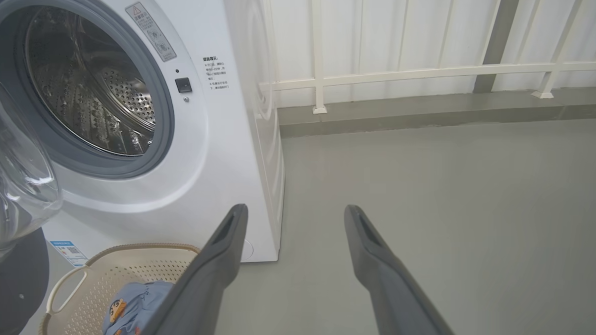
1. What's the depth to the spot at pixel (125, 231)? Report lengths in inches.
20.6 in.
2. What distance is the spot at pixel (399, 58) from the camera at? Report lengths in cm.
108.1 cm.
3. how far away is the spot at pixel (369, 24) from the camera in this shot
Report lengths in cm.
104.1 cm.
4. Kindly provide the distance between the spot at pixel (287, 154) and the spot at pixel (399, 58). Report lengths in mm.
635 mm.
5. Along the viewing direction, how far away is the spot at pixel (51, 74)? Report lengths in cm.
47.2 cm.
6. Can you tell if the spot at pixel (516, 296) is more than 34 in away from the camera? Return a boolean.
False
